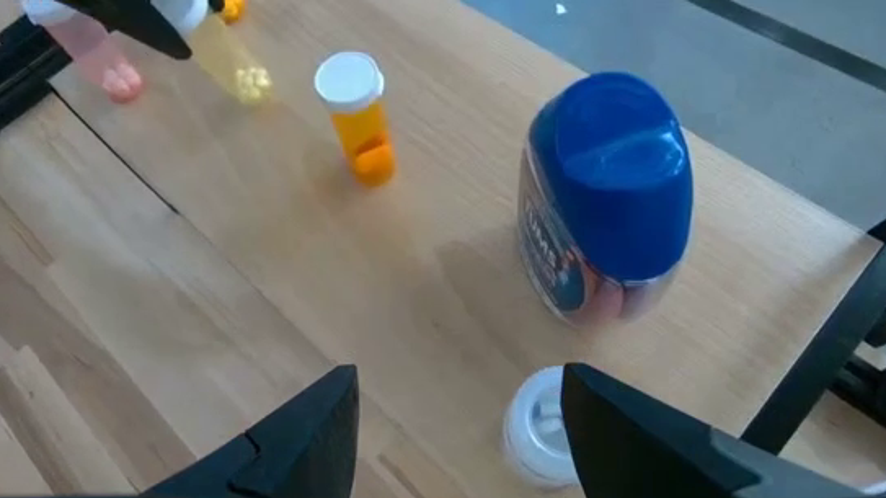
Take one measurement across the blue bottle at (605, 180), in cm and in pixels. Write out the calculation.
Actual size ≈ 7.7 cm
Edge pixels: (605, 72), (605, 312)
Size in pixels = 312 - 72 = 240 px
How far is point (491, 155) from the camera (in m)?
0.259
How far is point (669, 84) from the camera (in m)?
1.471
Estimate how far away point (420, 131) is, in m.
0.270
